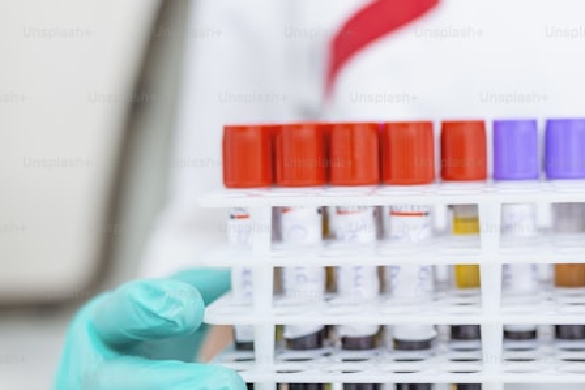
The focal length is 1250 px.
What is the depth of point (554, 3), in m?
0.474
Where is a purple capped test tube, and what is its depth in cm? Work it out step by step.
Pixel: (519, 213)
Edges: (513, 119), (521, 341)
Apparent size = sqrt((521 - 513)^2 + (341 - 119)^2) = 222 px
True size: about 7.2 cm
Depth = focal length * true size / apparent size = 1250 * 7.2 / 222 = 40.5 cm
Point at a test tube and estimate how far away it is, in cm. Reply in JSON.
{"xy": [411, 278], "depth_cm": 40.5}
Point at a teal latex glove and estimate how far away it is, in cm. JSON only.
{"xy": [148, 389], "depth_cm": 39.3}
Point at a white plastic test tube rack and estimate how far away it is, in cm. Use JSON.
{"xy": [489, 294], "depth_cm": 38.1}
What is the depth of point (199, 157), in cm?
54.2
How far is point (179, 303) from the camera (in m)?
0.395
